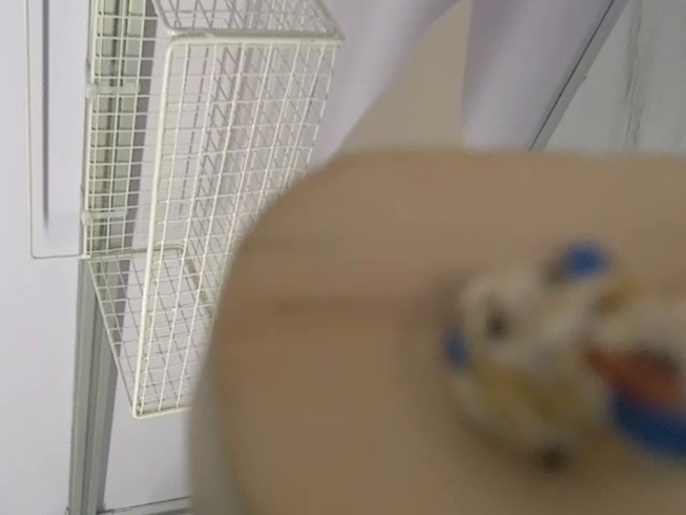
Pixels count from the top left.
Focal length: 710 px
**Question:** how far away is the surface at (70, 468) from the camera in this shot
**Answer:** About 77.6 centimeters from the camera.

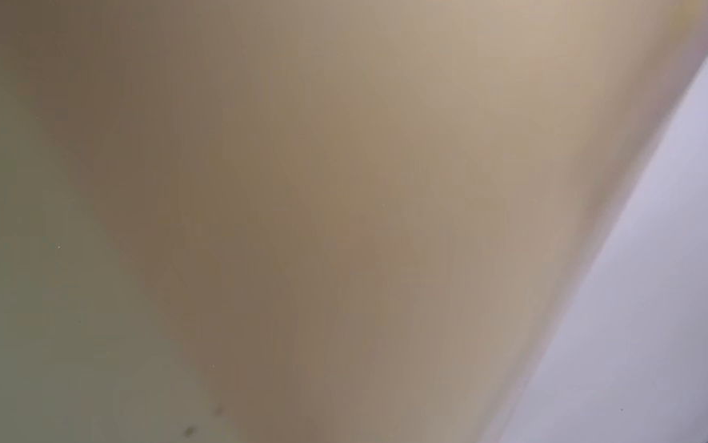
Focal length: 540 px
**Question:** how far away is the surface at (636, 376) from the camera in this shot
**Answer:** About 49.9 centimeters from the camera.

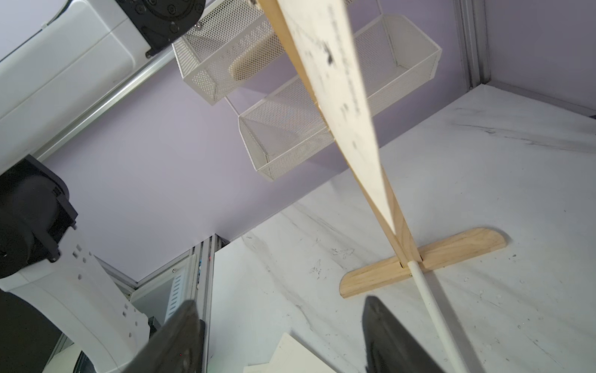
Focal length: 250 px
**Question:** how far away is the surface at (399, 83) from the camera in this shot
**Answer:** About 38.6 centimeters from the camera.

